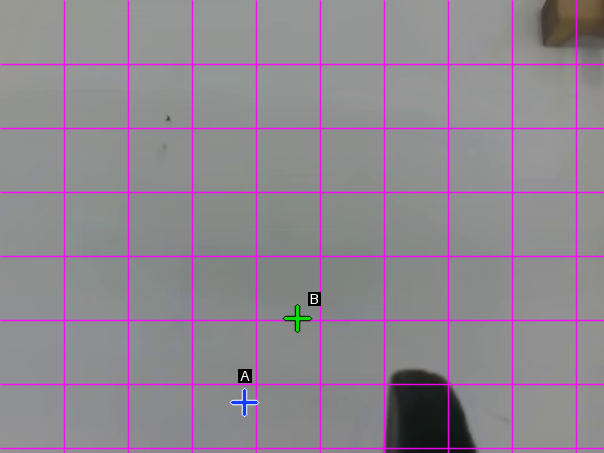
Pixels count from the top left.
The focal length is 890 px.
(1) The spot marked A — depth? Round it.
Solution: about 0.48 metres
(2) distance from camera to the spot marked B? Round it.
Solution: about 0.51 metres
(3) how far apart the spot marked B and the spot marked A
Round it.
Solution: about 0.06 metres
